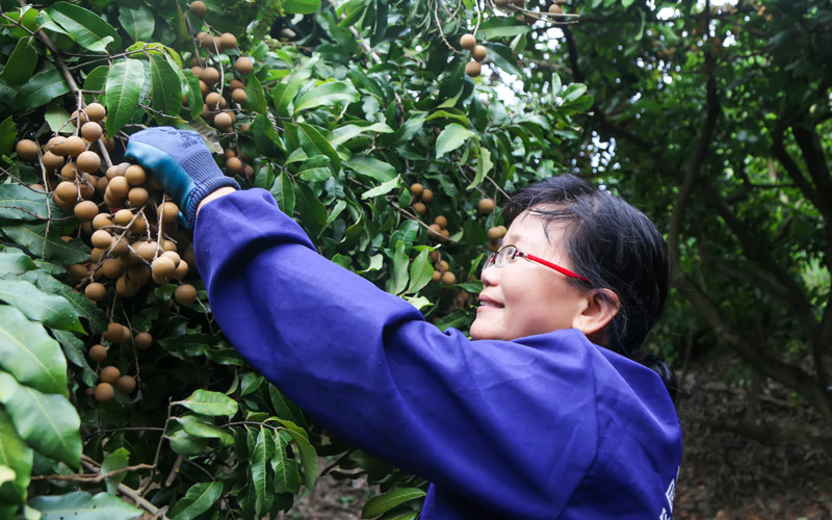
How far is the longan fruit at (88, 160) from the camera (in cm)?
106.2
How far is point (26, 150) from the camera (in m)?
1.16
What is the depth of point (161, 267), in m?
0.98
